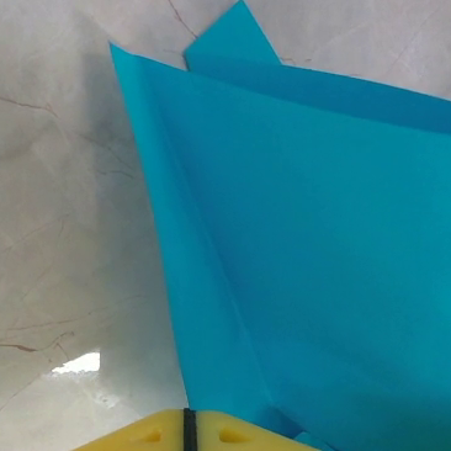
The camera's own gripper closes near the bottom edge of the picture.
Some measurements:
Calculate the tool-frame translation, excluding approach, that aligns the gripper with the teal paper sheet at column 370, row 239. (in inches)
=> It's 1.3 in to the right and 1.4 in up.
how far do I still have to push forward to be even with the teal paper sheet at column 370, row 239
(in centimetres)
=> About 1.5 cm.
